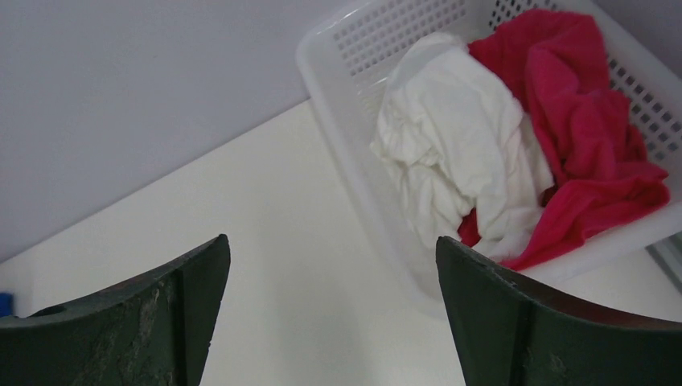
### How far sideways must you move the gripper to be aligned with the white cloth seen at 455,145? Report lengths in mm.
The arm's lateral step to align the jaws with the white cloth seen at 455,145 is 110 millimeters to the right.

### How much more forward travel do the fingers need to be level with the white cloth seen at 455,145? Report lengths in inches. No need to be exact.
The approach-axis offset between the TCP and the white cloth seen at 455,145 is 6 inches.

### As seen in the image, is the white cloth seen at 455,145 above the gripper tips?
Yes.

